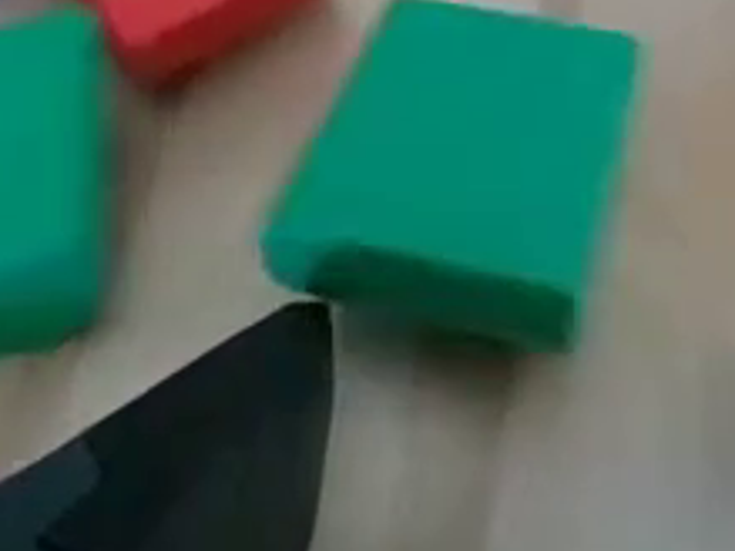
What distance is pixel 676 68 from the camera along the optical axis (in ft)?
0.432

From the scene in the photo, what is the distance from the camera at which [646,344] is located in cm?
11.9

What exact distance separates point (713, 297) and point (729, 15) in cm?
3.9

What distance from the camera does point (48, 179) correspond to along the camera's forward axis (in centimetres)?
11.4

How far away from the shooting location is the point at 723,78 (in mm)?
130

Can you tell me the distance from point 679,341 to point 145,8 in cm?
7.0

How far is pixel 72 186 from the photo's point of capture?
0.114 meters

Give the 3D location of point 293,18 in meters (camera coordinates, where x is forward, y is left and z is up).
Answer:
(0.143, 0.010, 0.034)

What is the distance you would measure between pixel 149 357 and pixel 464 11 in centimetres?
5.2

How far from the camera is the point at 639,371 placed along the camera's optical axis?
0.117 m

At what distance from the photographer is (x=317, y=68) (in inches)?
5.48

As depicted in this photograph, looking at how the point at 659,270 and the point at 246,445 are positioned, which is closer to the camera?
the point at 246,445

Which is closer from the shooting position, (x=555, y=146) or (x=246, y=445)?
(x=246, y=445)

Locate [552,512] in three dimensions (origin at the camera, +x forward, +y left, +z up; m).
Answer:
(0.113, -0.019, -0.024)

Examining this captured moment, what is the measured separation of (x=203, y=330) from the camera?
12.7cm

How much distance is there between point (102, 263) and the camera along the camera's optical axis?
12.0cm

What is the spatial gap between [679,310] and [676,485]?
0.019 m

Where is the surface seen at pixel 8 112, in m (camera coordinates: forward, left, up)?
(0.118, 0.038, 0.018)

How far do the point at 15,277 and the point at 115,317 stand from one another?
18mm

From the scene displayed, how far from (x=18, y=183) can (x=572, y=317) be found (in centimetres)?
5.8
